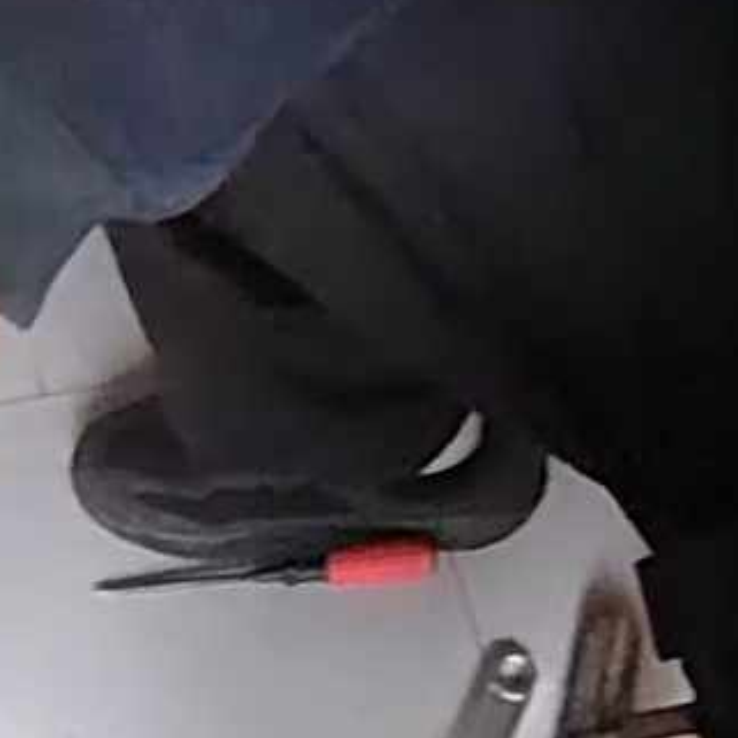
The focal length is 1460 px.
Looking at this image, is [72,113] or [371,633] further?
[371,633]

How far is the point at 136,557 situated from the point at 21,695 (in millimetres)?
107

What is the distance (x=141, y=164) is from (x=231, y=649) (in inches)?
22.22

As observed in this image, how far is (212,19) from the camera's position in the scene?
0.325 m

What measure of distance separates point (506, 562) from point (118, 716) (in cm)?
25.1

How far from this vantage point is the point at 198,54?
1.075 feet

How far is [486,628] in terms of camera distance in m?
0.873

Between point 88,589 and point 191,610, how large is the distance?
0.063 m

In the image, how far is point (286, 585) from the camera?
0.872 metres

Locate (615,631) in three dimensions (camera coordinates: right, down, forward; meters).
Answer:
(0.145, 0.154, 0.862)

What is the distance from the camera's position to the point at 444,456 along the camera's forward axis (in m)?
0.830

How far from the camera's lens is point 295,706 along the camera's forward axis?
84.9cm

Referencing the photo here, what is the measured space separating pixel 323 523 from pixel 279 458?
0.055 m

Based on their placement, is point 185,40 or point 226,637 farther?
point 226,637

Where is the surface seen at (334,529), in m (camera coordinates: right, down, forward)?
(-0.020, 0.094, 0.857)

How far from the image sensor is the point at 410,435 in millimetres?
819

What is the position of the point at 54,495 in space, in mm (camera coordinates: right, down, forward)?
(-189, 75, 869)

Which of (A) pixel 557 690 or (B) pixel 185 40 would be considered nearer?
(B) pixel 185 40

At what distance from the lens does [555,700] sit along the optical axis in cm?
85.2

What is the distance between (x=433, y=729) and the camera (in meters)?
0.848

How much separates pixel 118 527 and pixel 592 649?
0.949ft
